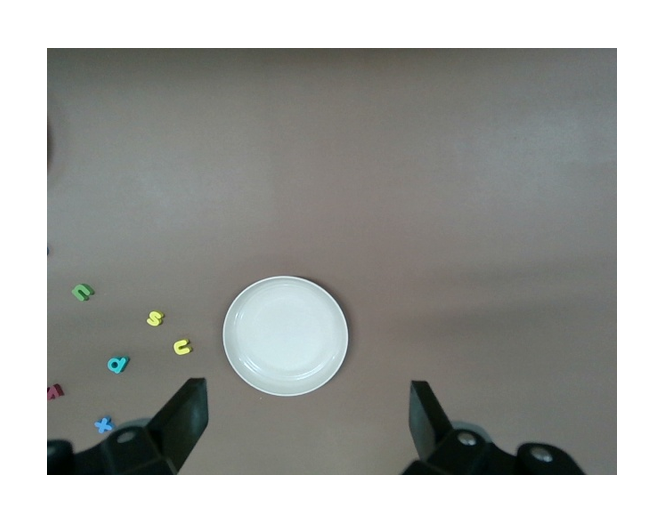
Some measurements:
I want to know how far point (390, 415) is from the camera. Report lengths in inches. About 22.9 inches.
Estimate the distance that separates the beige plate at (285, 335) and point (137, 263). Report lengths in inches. About 10.5 inches.
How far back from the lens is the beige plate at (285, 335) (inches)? About 22.1 inches.
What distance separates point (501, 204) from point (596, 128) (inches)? About 6.8 inches.
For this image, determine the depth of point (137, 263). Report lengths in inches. About 21.9 inches.
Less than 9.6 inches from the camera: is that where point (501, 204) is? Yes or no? No.
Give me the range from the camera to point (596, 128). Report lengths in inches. About 20.1 inches.
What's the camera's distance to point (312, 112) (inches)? About 20.3 inches.
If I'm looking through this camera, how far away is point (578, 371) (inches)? About 22.1 inches.
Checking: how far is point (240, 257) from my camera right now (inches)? About 21.7 inches.
